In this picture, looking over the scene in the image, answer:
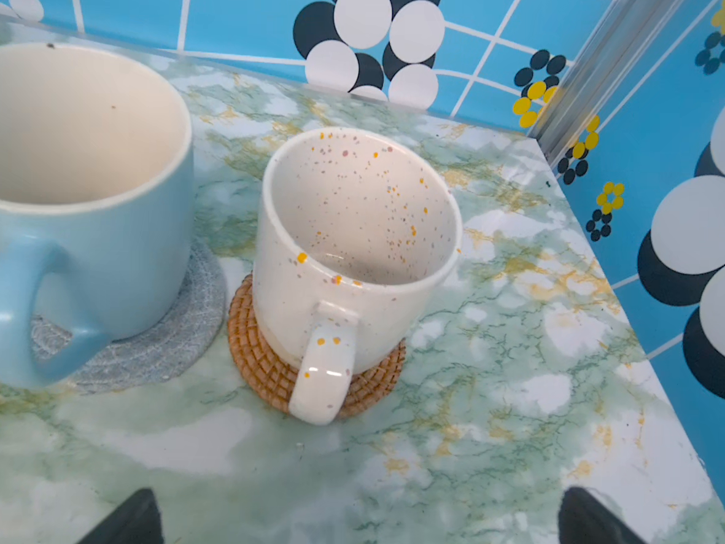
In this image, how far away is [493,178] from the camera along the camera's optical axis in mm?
422

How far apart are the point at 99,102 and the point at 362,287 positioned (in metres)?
0.134

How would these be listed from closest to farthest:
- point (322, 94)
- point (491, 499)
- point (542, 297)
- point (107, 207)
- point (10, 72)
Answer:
point (107, 207), point (10, 72), point (491, 499), point (542, 297), point (322, 94)

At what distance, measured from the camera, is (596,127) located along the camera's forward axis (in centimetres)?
47.4

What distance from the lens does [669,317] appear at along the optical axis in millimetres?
376

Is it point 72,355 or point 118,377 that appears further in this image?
point 118,377

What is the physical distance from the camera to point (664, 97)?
40.2cm

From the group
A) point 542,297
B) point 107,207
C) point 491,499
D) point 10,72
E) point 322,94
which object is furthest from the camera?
point 322,94

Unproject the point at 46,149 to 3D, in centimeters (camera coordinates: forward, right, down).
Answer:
(17.1, -13.5, -4.9)

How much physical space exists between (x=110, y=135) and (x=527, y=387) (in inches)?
10.97

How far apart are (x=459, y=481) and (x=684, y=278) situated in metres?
0.283

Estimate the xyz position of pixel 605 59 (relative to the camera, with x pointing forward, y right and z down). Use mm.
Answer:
(439, 251, -205)

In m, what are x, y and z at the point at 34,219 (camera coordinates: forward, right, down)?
(0.118, -0.097, -0.014)

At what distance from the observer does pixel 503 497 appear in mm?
232

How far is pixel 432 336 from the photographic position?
0.280 metres

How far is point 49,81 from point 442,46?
1.239ft

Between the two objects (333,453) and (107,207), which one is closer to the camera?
(107,207)

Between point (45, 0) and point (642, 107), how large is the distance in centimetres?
56.5

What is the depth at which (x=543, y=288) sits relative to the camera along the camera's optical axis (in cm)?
34.8

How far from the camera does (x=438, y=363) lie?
0.269m

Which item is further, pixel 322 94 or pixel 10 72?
pixel 322 94

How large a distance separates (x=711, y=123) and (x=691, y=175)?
0.134 feet

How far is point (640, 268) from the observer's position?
40.8 cm
